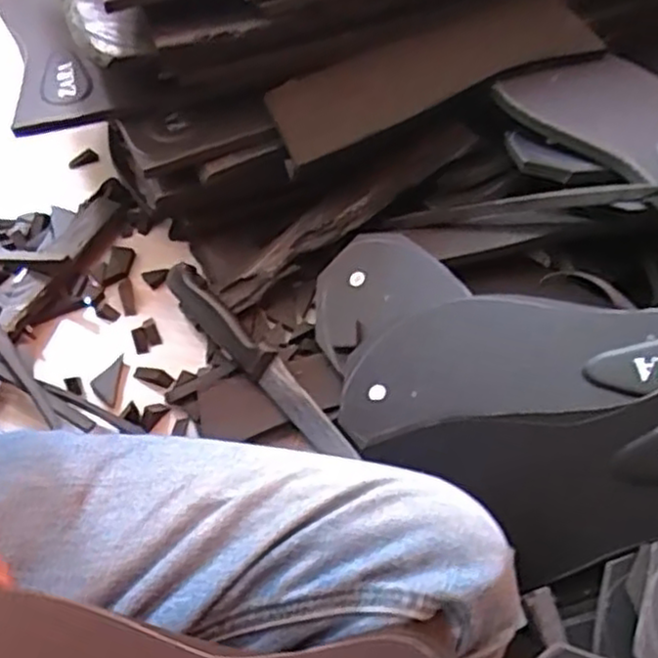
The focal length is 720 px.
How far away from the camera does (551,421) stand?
1.294 feet

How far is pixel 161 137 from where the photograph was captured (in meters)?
0.541

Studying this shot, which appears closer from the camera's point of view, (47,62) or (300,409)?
(300,409)

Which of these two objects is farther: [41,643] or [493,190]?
[493,190]

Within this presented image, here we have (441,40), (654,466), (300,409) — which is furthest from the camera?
(441,40)

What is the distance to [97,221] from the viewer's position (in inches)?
24.57

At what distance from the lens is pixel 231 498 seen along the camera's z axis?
35.0cm

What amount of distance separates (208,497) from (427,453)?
0.144 metres

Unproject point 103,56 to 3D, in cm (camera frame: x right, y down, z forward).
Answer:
(-16.4, -19.6, 51.5)

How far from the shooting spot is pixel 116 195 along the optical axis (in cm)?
64.1

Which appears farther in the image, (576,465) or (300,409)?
(300,409)

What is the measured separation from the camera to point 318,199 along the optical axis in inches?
22.54

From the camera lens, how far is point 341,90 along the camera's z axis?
0.545 m

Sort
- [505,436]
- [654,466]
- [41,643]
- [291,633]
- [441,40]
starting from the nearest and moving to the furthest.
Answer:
[41,643]
[291,633]
[654,466]
[505,436]
[441,40]

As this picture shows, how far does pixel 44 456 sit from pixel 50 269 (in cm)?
23.2

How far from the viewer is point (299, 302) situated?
1.913 ft

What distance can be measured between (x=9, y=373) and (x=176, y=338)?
5.09 inches

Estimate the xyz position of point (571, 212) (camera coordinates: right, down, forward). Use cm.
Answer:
(15.6, -7.5, 49.1)

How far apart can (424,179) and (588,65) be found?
139 millimetres

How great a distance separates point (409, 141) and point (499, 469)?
265 millimetres

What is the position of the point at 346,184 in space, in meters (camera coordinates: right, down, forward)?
(0.011, -0.110, 0.562)

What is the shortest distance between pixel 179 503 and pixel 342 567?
0.087 metres

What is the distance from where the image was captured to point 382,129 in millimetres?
539
